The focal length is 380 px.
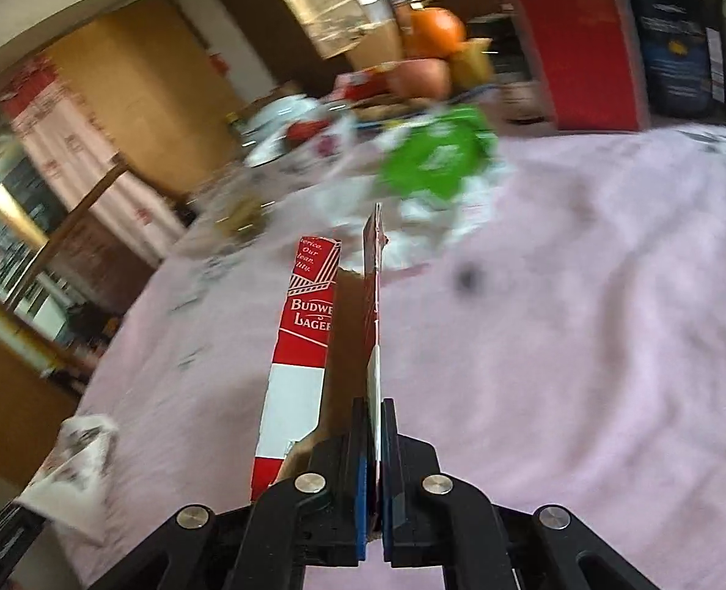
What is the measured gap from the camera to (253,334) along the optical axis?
30.6cm

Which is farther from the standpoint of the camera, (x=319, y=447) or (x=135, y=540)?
(x=135, y=540)

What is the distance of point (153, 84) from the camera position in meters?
1.714

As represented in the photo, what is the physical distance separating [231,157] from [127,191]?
0.813m

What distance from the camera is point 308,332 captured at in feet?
0.418

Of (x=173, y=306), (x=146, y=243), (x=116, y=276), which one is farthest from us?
(x=146, y=243)

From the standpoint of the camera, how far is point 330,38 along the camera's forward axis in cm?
217.2

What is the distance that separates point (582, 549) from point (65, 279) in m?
1.048

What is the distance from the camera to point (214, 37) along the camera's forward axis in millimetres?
1974

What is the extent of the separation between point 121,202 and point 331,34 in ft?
5.917

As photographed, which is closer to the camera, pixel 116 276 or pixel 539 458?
pixel 539 458

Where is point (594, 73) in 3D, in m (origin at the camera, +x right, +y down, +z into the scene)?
(0.193, -0.192, 0.233)

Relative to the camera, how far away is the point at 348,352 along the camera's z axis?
128 mm

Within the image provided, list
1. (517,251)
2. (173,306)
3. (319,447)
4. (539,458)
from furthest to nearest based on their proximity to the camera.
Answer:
(173,306)
(517,251)
(539,458)
(319,447)

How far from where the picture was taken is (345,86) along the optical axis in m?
0.553

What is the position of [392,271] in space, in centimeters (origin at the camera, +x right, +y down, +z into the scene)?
(2.1, -1.8, 27.6)

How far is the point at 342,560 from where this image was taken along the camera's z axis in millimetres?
62

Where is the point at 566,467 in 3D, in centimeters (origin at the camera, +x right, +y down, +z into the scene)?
(8.9, 7.4, 13.4)

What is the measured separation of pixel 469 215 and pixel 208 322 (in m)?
0.265

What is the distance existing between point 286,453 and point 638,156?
31.4 centimetres

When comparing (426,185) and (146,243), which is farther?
(146,243)

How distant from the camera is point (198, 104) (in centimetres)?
201.4

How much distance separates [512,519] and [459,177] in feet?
0.786
